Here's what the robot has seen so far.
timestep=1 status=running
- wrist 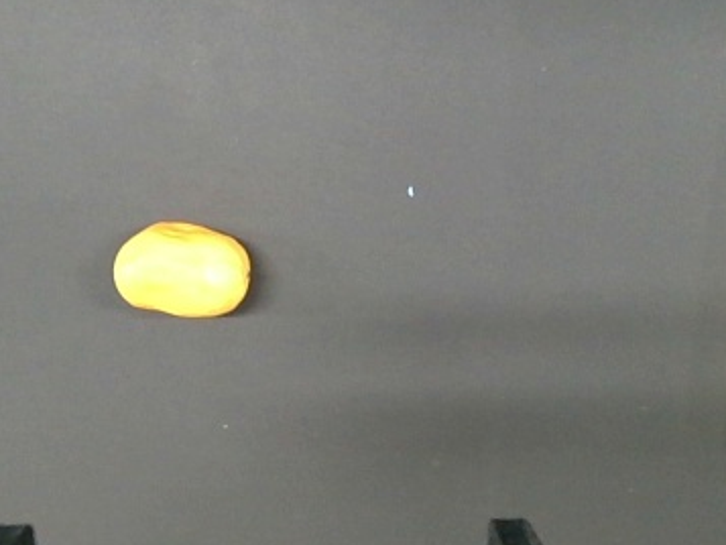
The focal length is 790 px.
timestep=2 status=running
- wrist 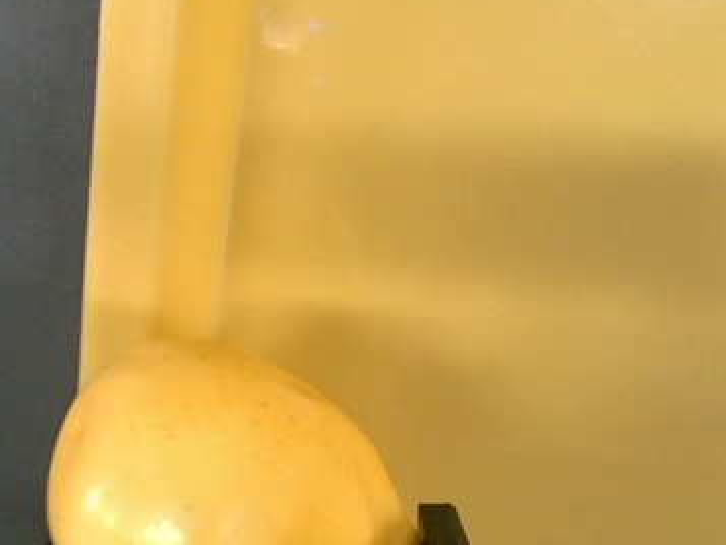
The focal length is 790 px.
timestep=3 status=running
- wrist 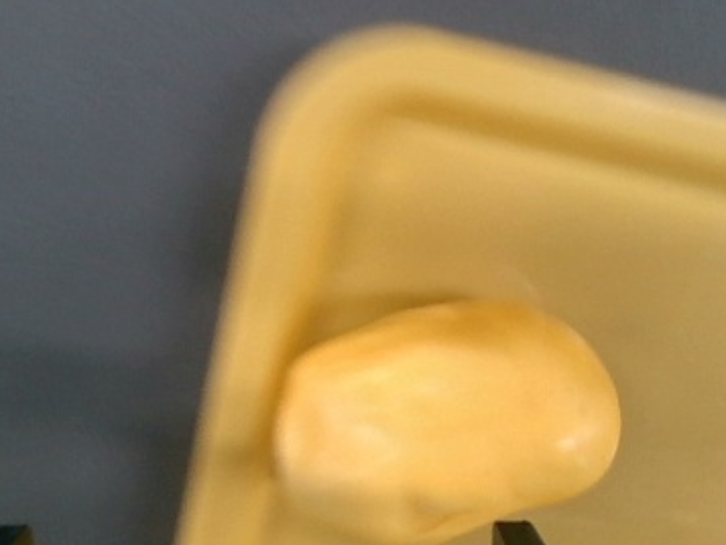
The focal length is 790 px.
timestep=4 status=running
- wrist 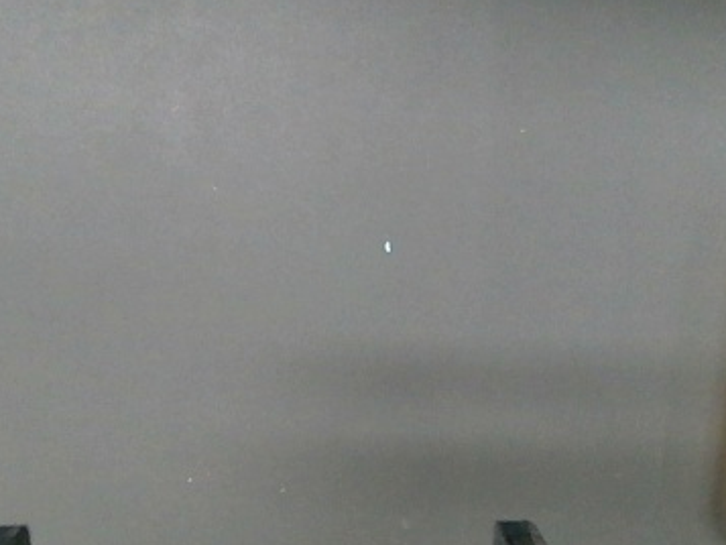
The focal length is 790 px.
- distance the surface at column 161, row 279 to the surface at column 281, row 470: 6 inches
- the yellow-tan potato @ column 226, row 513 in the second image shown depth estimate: 4 inches
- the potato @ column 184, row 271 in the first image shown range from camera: 20 inches
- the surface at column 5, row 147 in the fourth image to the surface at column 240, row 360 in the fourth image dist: 9 inches
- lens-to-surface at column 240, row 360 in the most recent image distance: 22 inches
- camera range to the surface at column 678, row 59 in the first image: 22 inches
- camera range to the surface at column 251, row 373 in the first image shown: 23 inches
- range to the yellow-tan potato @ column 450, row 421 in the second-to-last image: 9 inches
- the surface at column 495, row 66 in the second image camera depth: 7 inches
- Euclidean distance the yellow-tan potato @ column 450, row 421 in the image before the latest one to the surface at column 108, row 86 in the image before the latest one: 5 inches
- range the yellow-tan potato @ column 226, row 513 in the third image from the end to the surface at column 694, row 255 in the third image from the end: 5 inches
